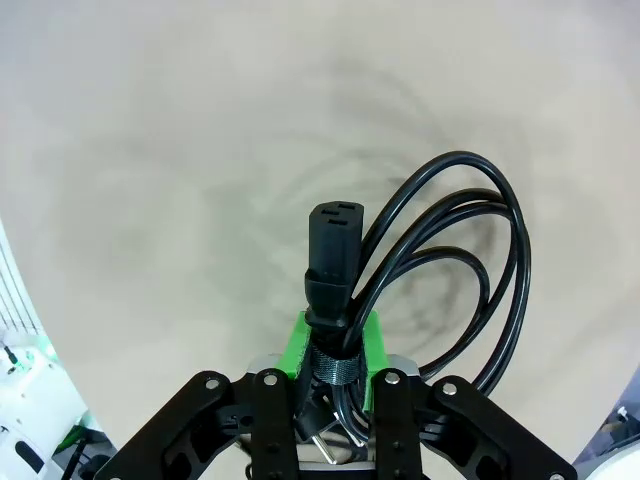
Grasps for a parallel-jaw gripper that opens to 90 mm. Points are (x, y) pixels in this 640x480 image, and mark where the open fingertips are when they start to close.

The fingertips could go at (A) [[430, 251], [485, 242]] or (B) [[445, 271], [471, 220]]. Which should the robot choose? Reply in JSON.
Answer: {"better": "B", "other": "finger_hits_object"}

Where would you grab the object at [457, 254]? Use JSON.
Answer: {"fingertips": [[435, 262], [455, 218]]}

